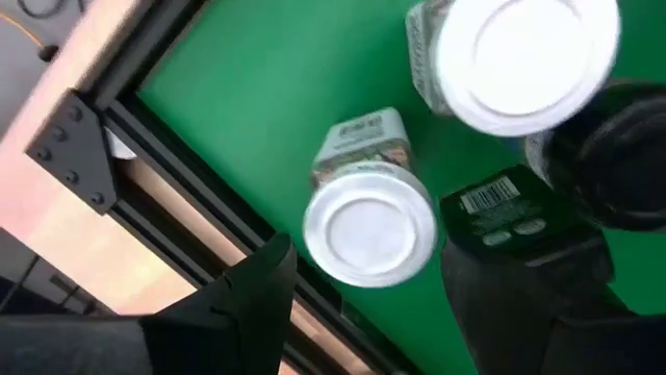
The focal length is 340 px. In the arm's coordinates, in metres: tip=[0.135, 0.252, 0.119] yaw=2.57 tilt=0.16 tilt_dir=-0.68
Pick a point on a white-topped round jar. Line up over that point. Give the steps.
White-topped round jar: at (367, 224)
Spot straight below the gripper: (371, 224)
Gap right in the image ≈ -0.001 m
Gap up in the image ≈ 0.000 m
Image right, in the arm's axes = (cos(yaw), sin(yaw)) = (cos(2.57), sin(2.57)) = (-0.841, 0.541)
Image up, in the arm's axes = (-sin(yaw), cos(yaw)) = (-0.541, -0.841)
Move = gap right × image right + gap up × image up = -0.001 × (-0.841, 0.541) + 0.000 × (-0.541, -0.841) = (0.001, -0.001) m
Target = tip + move = (0.135, 0.252) + (0.001, -0.001) = (0.136, 0.251) m
Distance to move = √(0.001² + (-0.001)²) = 0.001 m
Already lined up (within 0.02 m)? 0.001 < 0.02, so yes
